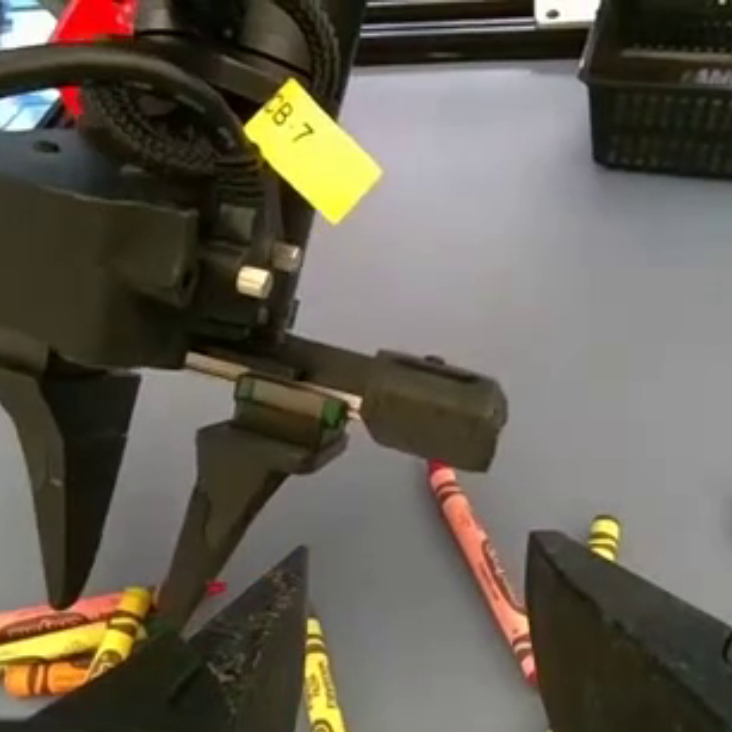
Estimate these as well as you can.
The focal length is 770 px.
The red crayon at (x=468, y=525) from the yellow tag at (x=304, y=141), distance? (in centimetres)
13.4 cm
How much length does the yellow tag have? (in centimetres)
3.0 cm
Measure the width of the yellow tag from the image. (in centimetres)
1.6 cm
